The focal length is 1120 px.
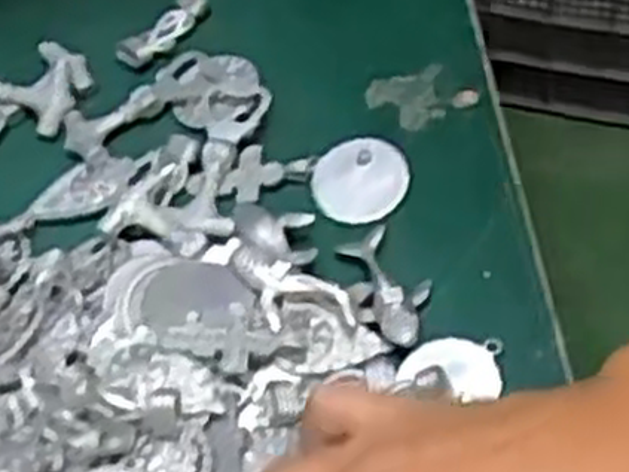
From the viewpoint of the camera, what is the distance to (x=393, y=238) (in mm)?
427

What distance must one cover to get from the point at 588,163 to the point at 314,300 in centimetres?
94.2

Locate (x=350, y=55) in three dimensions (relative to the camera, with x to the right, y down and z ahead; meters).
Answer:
(0.015, -0.079, 0.486)

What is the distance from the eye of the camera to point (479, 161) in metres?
0.451

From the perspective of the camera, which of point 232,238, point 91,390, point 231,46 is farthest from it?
point 231,46

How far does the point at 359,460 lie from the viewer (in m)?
0.319

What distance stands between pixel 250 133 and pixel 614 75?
896 mm

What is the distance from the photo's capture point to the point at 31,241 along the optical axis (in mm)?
455

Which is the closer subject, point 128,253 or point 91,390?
point 91,390

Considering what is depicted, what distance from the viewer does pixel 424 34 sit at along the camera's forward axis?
0.483m

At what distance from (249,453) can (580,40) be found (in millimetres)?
957

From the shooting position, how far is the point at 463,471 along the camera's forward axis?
29.9cm

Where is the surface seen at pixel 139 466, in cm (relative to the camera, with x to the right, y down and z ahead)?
(-5.4, 7.1, 37.1)

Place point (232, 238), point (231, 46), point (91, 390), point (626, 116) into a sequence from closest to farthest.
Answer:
1. point (91, 390)
2. point (232, 238)
3. point (231, 46)
4. point (626, 116)

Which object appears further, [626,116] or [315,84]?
[626,116]

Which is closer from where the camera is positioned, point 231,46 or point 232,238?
point 232,238

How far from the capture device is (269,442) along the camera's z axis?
388 mm

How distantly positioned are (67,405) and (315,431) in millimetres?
92

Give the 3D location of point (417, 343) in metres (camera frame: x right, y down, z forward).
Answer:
(0.037, 0.038, 0.404)

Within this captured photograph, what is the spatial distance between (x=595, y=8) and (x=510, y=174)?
802 mm

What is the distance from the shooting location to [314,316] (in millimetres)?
410

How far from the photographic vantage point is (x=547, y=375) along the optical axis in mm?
398

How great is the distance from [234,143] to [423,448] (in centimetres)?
18.4
